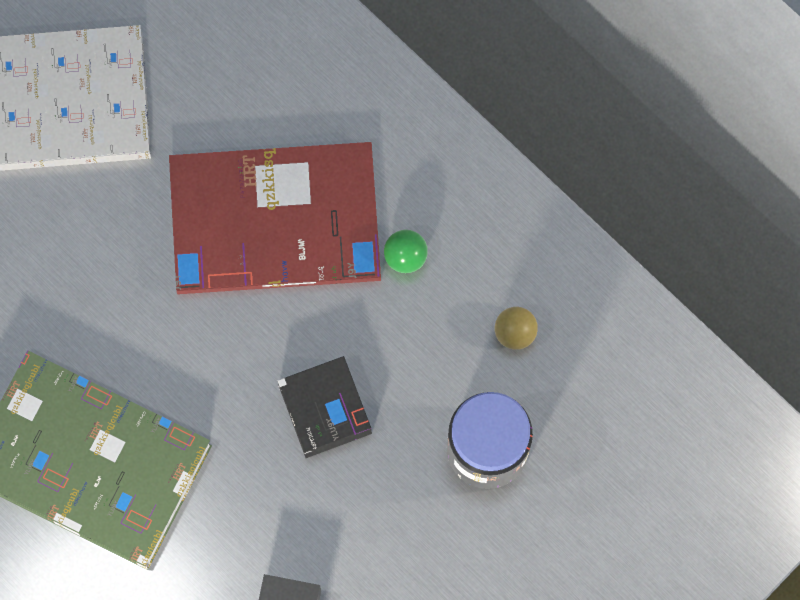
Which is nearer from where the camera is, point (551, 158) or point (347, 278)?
point (347, 278)

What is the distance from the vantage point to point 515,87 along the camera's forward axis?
12.100 ft

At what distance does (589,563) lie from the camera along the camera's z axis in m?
2.961

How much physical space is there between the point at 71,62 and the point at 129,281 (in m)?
0.230

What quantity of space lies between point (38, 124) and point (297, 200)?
0.271 meters

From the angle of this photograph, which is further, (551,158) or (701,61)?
(551,158)

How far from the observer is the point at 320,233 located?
301.2cm

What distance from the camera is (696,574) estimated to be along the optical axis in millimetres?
2959

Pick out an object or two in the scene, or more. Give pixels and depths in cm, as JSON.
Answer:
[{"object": "jar", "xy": [489, 440], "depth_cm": 286.9}, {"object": "box", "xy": [324, 407], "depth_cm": 295.7}]

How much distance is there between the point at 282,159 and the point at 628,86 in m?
0.467

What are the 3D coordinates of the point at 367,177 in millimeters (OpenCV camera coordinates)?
(-33, -123, 3024)

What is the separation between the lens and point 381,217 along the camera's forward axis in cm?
303.3

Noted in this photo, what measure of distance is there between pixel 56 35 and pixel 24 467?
17.43 inches

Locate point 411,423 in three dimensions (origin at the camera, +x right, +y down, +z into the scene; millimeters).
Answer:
(11, 122, 2990)

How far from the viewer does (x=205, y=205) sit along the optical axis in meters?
3.018

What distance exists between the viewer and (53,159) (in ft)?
9.909

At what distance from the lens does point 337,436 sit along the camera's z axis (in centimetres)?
295.1
